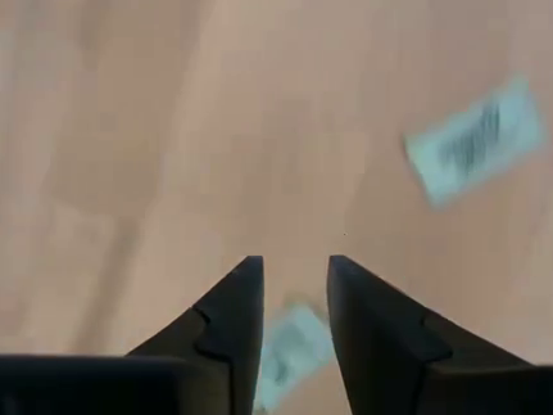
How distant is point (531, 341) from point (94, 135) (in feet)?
0.82

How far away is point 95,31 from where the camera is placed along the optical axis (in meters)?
0.19

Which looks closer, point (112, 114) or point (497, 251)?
point (112, 114)

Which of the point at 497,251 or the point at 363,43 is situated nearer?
the point at 363,43

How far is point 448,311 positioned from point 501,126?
97mm

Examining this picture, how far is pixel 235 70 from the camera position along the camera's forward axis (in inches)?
7.68

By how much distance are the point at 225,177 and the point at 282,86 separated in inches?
2.03

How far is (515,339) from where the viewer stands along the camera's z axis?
229 mm

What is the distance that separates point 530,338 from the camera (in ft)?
0.75

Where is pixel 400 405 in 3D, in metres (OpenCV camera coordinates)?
(0.019, 0.030, 0.065)

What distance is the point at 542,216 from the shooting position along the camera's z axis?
8.64 inches

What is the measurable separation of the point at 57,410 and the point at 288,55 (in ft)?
0.61

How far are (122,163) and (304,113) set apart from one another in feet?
0.30

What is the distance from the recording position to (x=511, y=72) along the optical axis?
207mm

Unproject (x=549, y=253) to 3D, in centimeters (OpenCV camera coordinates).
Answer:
(14.0, 2.4, 22.3)

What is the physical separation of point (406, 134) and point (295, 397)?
0.485ft

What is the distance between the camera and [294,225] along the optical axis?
209mm

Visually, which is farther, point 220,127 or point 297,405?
point 297,405

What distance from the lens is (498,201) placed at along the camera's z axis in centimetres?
21.6

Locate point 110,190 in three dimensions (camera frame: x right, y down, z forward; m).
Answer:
(-0.082, -0.008, 0.198)

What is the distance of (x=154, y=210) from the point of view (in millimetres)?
202
